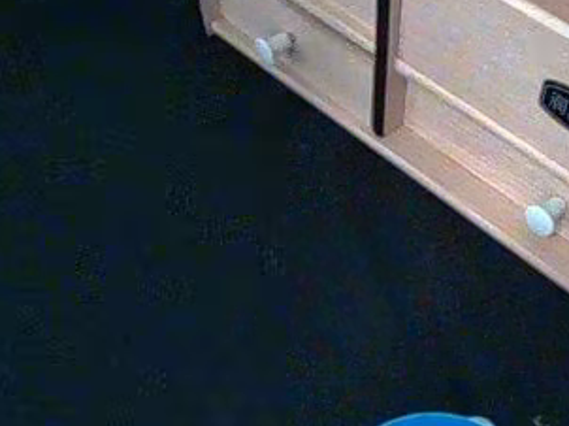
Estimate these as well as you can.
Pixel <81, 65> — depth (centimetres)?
36.1
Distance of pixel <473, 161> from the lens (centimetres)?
28.8
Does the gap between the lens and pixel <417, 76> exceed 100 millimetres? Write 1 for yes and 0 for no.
1
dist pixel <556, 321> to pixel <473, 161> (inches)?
2.8
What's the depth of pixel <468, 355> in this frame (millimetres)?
250
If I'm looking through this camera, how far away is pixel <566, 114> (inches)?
9.0
